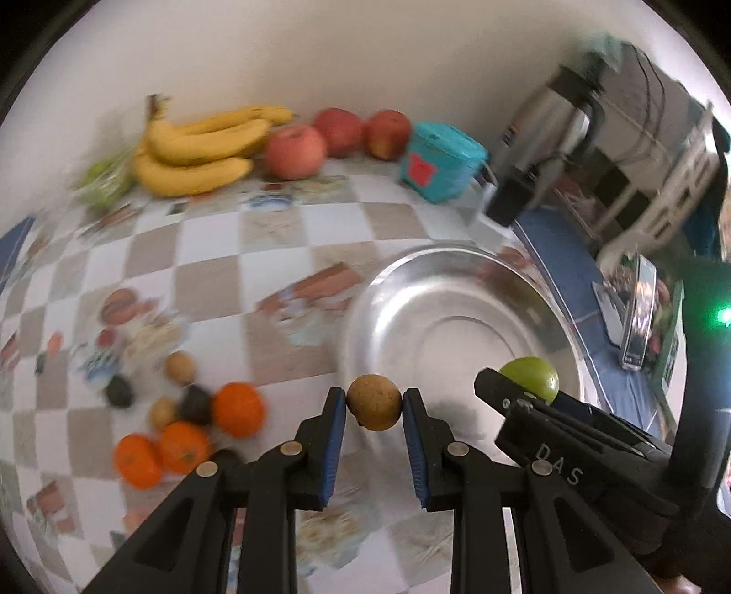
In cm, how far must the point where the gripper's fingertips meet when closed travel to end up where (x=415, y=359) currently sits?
10.2

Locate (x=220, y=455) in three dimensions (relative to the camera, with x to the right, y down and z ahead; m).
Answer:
(-0.096, 0.086, 0.148)

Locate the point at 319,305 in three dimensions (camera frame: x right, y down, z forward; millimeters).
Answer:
(-42, -13, 229)

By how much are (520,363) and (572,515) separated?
0.392 ft

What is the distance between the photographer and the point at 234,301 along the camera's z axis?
0.699ft

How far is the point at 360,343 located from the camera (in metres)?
0.198

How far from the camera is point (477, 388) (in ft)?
0.518

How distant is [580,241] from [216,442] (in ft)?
2.019

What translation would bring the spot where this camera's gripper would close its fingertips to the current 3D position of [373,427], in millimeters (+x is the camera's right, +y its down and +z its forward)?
(2, 11, -15)

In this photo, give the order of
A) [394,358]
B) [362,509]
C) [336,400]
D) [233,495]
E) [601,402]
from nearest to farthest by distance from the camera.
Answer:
[233,495]
[336,400]
[362,509]
[394,358]
[601,402]

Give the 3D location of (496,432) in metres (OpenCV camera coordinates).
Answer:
(0.107, 0.094, 0.209)

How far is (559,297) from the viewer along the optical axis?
31.1 cm

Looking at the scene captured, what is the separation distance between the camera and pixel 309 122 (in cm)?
35.0

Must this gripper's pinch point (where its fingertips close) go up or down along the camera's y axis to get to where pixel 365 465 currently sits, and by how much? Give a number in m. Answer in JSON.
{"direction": "down", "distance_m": 0.067}

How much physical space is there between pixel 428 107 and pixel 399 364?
437 mm

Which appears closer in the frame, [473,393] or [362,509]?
[362,509]

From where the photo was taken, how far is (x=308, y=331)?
0.217 m

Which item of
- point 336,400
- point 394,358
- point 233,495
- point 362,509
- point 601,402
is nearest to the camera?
point 233,495

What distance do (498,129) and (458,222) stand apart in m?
0.327

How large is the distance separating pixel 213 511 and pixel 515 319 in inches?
11.46

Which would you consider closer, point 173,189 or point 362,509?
point 362,509

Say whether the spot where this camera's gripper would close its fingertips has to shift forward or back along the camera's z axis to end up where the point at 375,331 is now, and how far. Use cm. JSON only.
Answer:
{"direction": "forward", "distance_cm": 9.0}

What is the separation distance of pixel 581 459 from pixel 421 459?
0.176 ft

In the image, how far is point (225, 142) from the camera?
234mm

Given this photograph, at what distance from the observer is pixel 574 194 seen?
1.491ft

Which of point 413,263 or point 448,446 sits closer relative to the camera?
point 448,446

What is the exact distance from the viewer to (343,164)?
33.5 cm
